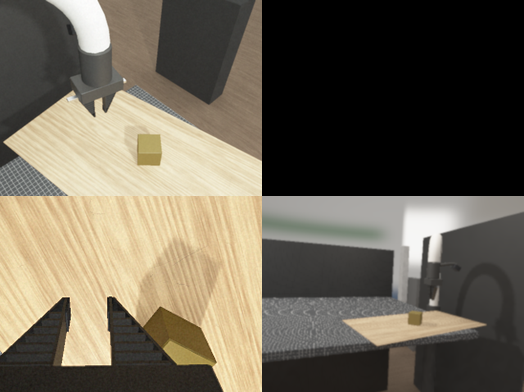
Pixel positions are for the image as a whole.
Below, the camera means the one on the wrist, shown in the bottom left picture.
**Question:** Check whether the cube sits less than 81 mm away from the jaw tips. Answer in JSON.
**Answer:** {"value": false}

